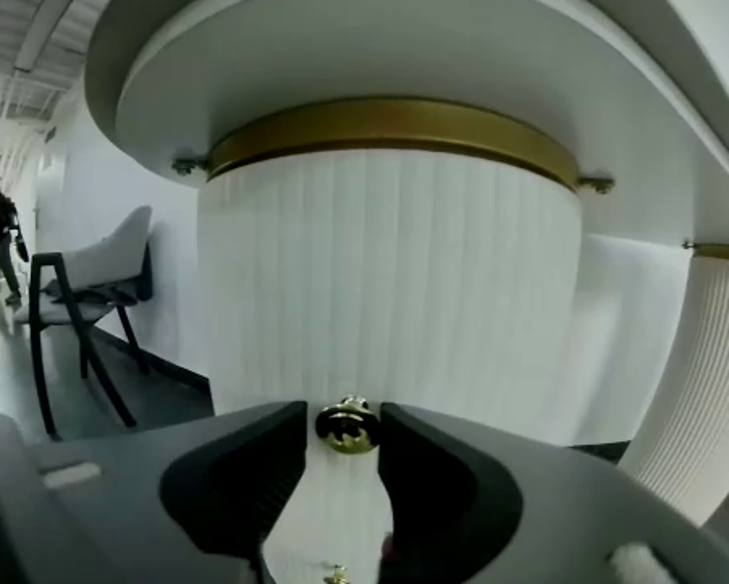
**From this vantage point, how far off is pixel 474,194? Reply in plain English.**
Pixel 474,194 sits 9.1 cm from the camera.

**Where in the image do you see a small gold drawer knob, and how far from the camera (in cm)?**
348,426, 9.9 cm

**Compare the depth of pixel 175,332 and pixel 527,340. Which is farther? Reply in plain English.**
Of pixel 175,332 and pixel 527,340, the one farther from the camera is pixel 175,332.

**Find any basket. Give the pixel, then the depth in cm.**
I don't see any basket in this image.

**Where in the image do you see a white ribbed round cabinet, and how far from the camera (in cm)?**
388,296, 10.1 cm

